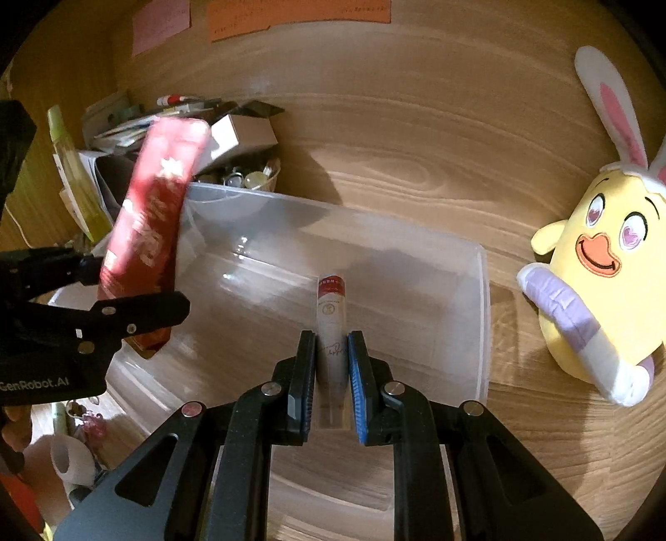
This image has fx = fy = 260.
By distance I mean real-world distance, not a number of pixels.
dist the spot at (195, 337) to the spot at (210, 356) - 2.3 cm
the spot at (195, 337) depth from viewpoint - 17.8 cm
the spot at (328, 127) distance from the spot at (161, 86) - 27.4 cm
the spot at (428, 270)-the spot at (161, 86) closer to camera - the spot at (428, 270)
